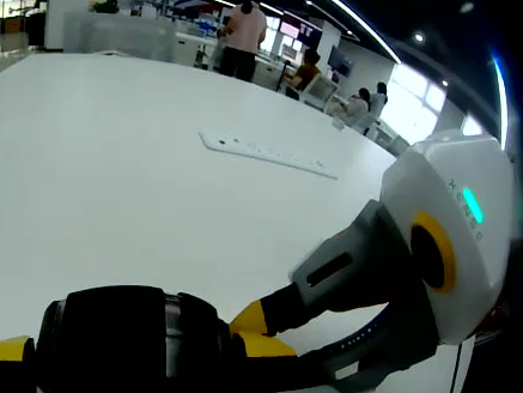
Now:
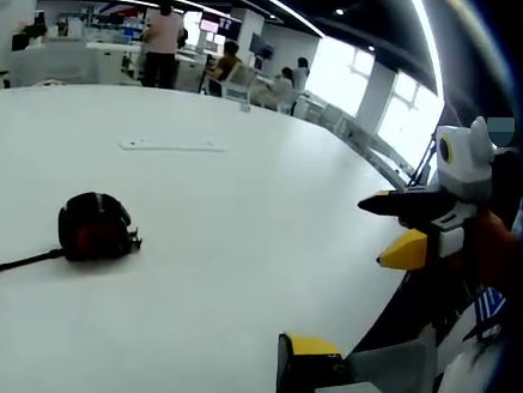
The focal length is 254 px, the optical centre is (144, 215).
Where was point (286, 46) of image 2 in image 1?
[362, 66]
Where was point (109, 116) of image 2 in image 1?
[184, 100]
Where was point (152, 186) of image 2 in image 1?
[252, 229]
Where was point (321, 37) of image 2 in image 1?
[396, 63]
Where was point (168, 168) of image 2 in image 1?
[272, 195]
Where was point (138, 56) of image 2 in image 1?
[214, 50]
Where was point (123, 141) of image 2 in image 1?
[209, 137]
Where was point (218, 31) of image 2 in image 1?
[298, 37]
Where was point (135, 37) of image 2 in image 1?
[210, 34]
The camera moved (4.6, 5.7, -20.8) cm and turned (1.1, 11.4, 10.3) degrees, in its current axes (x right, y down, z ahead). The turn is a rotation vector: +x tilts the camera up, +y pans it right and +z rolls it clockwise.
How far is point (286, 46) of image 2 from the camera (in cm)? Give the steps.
Match in image 1: (362, 66)
Lens distortion: too large to triangulate
Estimated depth ≈ 482.1 cm
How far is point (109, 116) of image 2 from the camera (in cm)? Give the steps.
Match in image 1: (184, 100)
Lens distortion: too large to triangulate
Estimated depth ≈ 69.7 cm
